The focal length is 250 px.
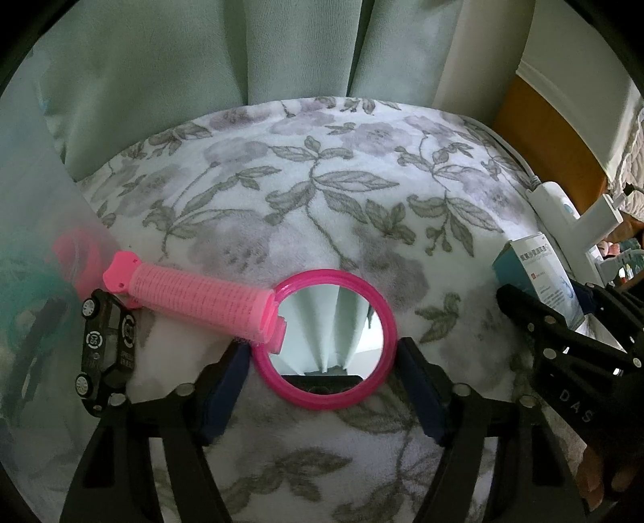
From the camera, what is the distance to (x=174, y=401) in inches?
2.54

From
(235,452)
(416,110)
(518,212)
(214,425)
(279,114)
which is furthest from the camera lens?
(416,110)

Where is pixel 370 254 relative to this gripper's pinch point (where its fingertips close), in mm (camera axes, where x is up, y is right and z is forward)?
(48, 30, 11)

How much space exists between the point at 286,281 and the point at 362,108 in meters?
0.227

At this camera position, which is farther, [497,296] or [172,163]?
[172,163]

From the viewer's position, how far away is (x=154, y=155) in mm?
202

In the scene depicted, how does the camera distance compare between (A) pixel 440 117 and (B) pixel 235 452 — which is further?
(A) pixel 440 117

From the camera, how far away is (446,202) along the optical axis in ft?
0.538

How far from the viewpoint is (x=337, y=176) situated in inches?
6.84

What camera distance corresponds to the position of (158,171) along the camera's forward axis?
0.187 metres

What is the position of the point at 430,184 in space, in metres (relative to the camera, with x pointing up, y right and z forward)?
(0.073, 0.088, 0.173)

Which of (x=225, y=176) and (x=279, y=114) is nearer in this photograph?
(x=225, y=176)

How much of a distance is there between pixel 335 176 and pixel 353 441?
0.171m

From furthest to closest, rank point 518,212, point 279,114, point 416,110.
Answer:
point 416,110 → point 279,114 → point 518,212

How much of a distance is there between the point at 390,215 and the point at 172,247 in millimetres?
149

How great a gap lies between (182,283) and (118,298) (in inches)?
1.98

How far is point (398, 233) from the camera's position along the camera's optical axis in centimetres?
14.9

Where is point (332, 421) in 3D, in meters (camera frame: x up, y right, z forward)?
(-0.067, 0.006, 0.100)

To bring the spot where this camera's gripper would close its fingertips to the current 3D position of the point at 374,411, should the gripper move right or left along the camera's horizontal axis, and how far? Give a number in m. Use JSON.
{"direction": "right", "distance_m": 0.026}

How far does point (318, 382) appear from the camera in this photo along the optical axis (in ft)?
0.350

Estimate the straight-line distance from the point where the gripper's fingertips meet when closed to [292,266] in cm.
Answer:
4.4

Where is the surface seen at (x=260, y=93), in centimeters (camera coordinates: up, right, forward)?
(19.0, -6.2, 19.9)

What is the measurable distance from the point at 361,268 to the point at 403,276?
2.4 cm

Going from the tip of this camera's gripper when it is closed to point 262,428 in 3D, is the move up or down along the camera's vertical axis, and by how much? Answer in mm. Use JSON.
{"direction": "down", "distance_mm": 36}

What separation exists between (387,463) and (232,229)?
0.526 ft

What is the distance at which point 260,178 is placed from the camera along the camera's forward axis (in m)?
0.173

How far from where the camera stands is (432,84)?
0.721 feet
